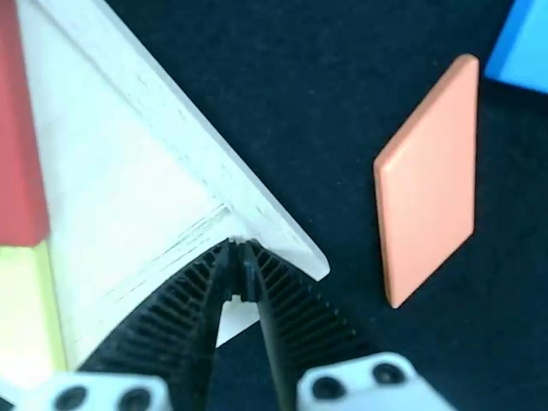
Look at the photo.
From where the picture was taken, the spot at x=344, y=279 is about 132 mm away.
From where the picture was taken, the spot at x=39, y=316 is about 128 mm away.
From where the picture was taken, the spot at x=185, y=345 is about 86 mm away.
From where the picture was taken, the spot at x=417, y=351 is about 147 mm away.
